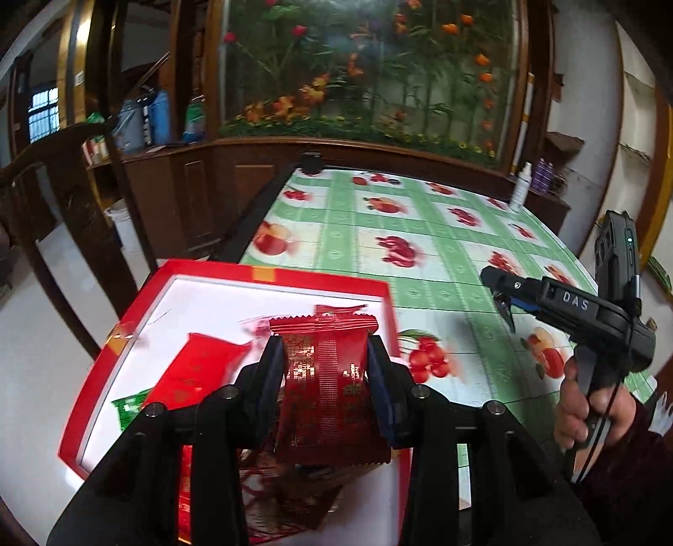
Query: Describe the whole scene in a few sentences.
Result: A black gripper holds a shiny red packet above a white box with a red rim that has more packets in it. The box is by a table covered with a green and white fruit-patterned cloth, and on the right a hand holds a black device. Behind the table are wooden cabinetry and a large panel showing plants and orange flowers.
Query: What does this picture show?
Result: It shows a gripper holding a red wrapped packet over a red-rimmed box, beside a table in a room with dark wooden furniture.
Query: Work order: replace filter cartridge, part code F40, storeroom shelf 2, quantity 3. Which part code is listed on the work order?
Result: F40
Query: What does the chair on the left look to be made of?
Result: Dark wood
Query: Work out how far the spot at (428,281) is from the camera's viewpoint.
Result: 34 centimeters
